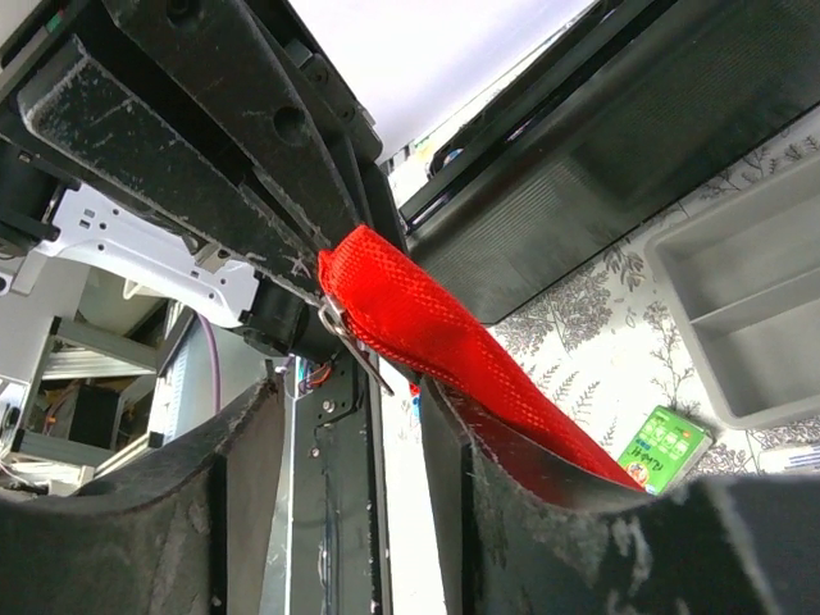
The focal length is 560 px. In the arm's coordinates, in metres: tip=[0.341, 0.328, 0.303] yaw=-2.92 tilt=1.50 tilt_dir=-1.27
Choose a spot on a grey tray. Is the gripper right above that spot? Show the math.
Grey tray: pixel (774, 268)
Where the gripper would land: (730, 539)
Gap right in the picture ≈ 0.079 m
Gap up in the picture ≈ 0.151 m
Picture right, in the arm's axes = (cos(yaw), sin(yaw)) = (cos(-2.92), sin(-2.92)) = (-0.976, -0.220)
Picture up, in the arm's axes = (-sin(yaw), cos(yaw)) = (0.220, -0.976)
Move = gap right · picture right + gap up · picture up = 0.079 · (-0.976, -0.220) + 0.151 · (0.220, -0.976) = (-0.044, -0.165) m
New position = tip + move = (0.341, 0.328) + (-0.044, -0.165) = (0.297, 0.163) m
Length of the move = √((-0.044)² + (-0.165)²) = 0.171 m
Lined up (within 0.02 m)? 0.171 ≥ 0.02, so no
